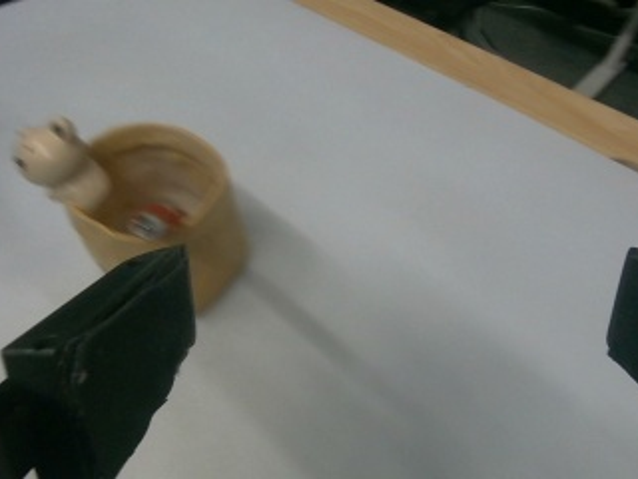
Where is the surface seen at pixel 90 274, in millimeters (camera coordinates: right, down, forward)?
(-133, 20, 264)

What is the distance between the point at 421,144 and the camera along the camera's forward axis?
12.97 inches

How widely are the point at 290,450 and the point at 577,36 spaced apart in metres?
1.98

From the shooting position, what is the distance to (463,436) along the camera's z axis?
0.21m

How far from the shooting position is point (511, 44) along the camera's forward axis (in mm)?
1590

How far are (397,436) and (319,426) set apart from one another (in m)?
0.04

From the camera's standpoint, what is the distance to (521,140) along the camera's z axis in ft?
1.09

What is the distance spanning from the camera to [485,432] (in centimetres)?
21.0

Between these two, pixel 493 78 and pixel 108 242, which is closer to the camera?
pixel 108 242

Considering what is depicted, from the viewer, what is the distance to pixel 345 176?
1.017 feet

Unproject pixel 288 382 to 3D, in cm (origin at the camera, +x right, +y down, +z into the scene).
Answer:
(-1.6, 7.4, 22.6)

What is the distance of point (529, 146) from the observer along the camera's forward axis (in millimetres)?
329

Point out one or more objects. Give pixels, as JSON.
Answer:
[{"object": "cup", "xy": [168, 214]}]

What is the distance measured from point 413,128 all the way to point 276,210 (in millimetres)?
133

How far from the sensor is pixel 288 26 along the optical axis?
0.42 m

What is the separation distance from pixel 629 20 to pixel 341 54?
1458 mm

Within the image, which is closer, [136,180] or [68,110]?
[136,180]

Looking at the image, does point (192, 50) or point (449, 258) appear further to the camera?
point (192, 50)
